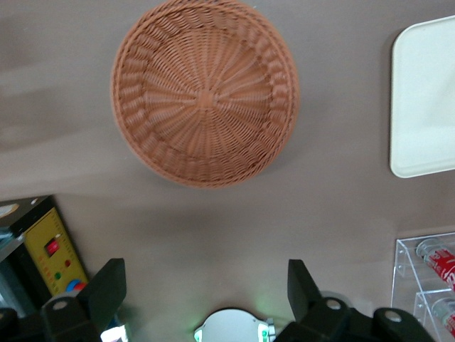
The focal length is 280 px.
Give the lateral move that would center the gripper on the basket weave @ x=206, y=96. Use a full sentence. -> Measured left/right from the fingertips, the basket weave @ x=206, y=96 sits 1.0 inches left.
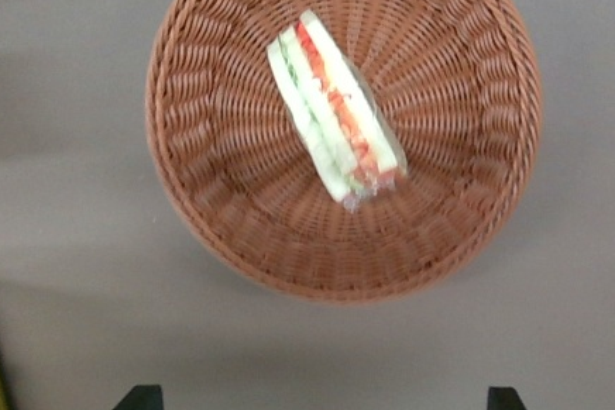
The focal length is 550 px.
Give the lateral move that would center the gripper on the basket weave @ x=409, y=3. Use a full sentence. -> Measured left/right from the fingertips, the basket weave @ x=409, y=3 sits 1.7 inches right.
